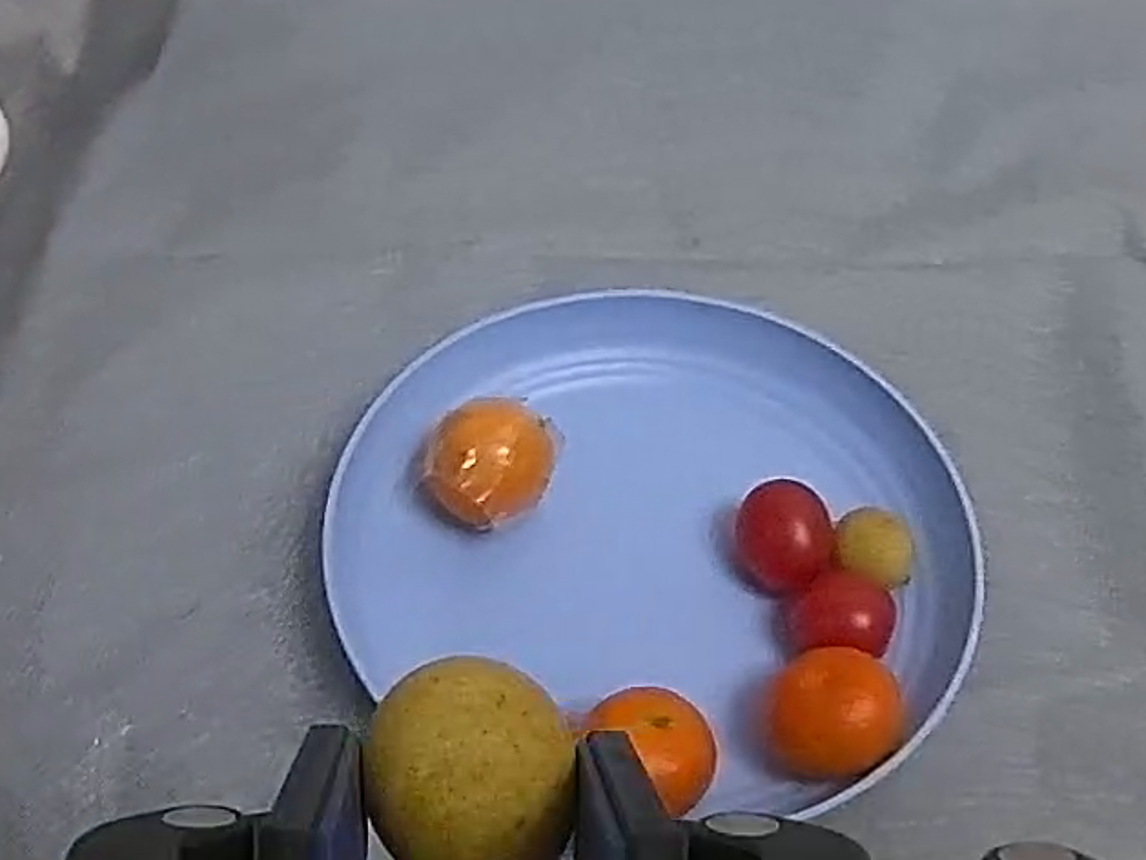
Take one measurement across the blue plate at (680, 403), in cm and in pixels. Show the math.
Actual span ≈ 20.5 cm
Opposite edges: (355, 426), (971, 651)
Apparent span = sqrt((971 - 355)^2 + (651 - 426)^2) = 656 px
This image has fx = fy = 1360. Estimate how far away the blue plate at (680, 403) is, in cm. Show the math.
Depth = focal length * actual span / apparent span = 1360 * 20.5 / 656 = 42.5 cm
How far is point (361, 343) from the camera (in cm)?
48.3
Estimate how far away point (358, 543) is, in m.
0.42
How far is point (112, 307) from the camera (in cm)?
48.7
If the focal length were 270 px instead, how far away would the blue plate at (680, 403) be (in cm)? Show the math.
Depth = focal length * actual span / apparent span = 270 * 20.5 / 656 = 8.4 cm
